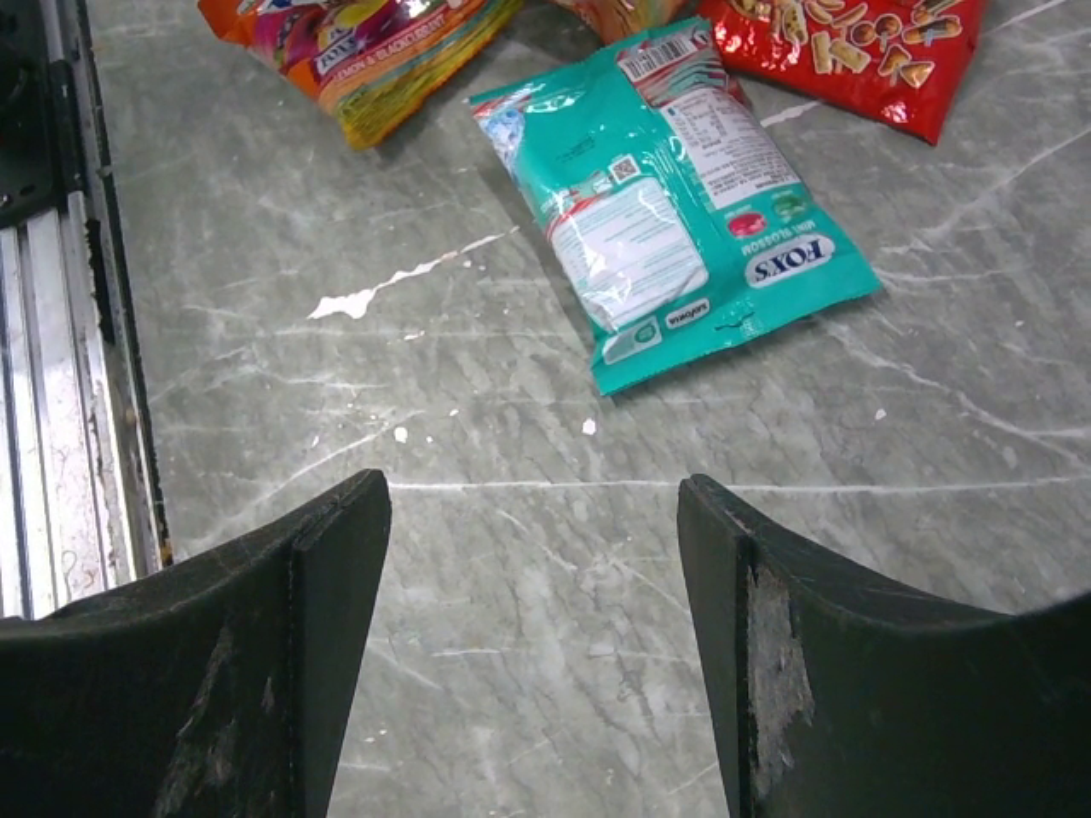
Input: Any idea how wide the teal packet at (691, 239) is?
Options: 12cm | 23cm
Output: 12cm
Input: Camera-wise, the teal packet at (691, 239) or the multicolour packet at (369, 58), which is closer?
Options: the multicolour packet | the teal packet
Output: the teal packet
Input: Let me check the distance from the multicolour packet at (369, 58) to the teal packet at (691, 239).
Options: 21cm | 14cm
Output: 21cm
